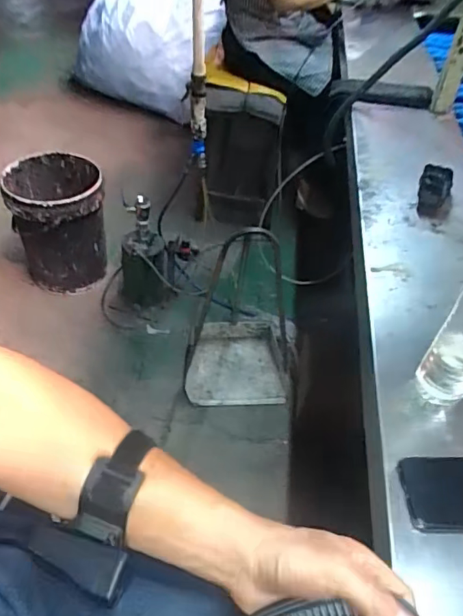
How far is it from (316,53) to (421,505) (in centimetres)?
177.0

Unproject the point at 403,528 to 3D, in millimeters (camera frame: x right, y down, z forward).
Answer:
(174, 225, 475)

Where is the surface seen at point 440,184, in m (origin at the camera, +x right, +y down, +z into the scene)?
(0.385, -0.220, 0.966)

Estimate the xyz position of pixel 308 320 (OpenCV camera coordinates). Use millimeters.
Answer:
(312, 66, 2040)

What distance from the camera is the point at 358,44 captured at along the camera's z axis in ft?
5.75

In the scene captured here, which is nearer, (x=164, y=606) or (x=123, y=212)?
(x=164, y=606)

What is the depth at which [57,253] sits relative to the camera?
177.3cm

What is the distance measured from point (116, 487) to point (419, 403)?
426 millimetres

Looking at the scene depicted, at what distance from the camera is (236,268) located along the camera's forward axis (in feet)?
6.41

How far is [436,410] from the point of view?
0.60 metres

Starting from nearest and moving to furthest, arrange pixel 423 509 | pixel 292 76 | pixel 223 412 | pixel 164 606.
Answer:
pixel 164 606 → pixel 423 509 → pixel 223 412 → pixel 292 76

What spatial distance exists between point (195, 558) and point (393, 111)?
124.7 cm

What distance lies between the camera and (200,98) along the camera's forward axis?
140.4 cm

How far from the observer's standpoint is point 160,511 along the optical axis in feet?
1.04

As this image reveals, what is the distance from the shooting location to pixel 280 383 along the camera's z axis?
1590 mm

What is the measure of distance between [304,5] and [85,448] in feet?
6.09

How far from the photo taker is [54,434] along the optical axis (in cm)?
32.5

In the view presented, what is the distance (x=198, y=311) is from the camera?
1736 millimetres

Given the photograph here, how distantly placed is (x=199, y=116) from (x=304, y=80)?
65.0 centimetres

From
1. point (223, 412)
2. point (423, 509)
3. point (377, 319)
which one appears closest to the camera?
point (423, 509)

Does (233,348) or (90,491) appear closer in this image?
(90,491)

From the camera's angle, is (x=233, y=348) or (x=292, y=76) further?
(x=292, y=76)

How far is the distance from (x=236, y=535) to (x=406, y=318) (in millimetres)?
515
